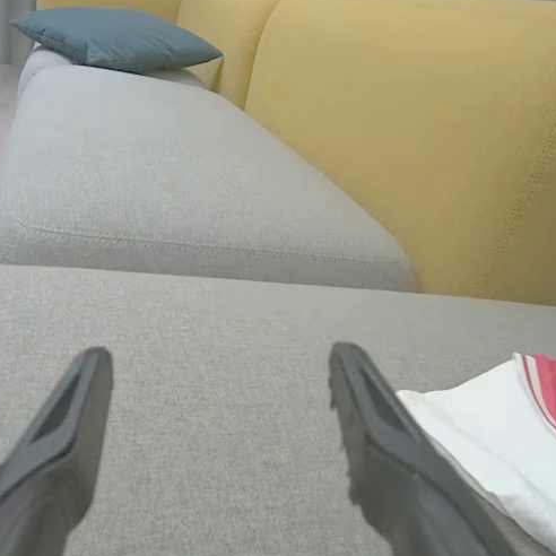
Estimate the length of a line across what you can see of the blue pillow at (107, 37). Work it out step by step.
Actual size: about 65.5 cm
Opposite edges: (13, 26), (221, 52)
Size in pixels = sqrt((221 - 13)^2 + (52 - 26)^2) = 210 px
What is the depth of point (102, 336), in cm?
35.0
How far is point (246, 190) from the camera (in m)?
0.74
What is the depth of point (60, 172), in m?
0.69
